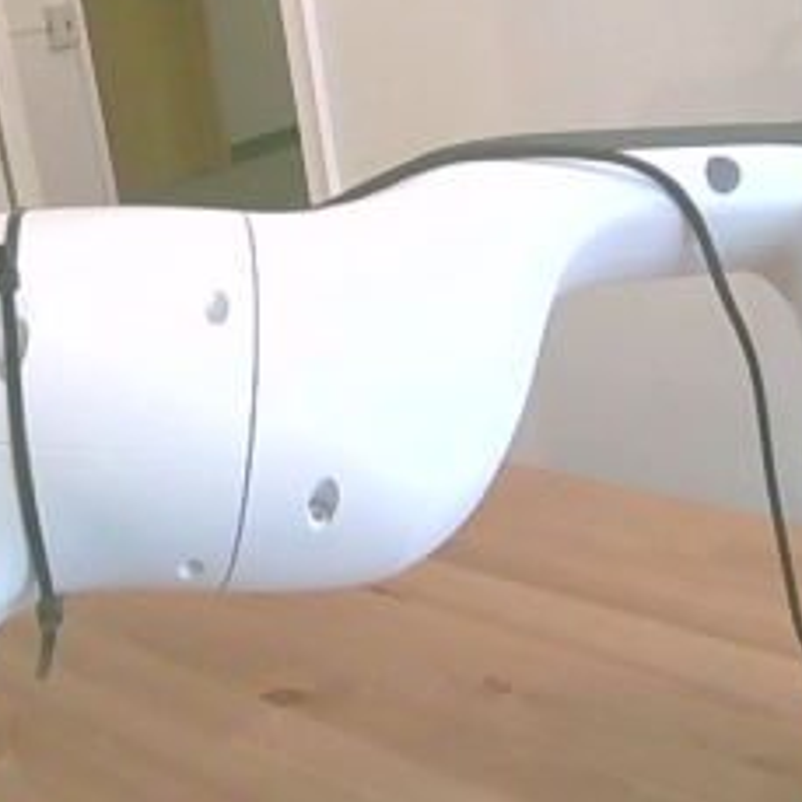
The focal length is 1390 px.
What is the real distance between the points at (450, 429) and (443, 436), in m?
0.003
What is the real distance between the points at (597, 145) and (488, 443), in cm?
12.9
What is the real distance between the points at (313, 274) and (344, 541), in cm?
7.0
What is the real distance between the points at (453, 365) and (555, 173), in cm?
9.8
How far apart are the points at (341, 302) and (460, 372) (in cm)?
3.7
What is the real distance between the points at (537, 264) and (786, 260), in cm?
13.8
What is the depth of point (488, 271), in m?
0.394
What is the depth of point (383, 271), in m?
0.376
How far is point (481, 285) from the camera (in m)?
0.388
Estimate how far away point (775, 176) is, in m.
0.480
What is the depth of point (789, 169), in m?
0.482
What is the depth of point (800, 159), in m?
0.485
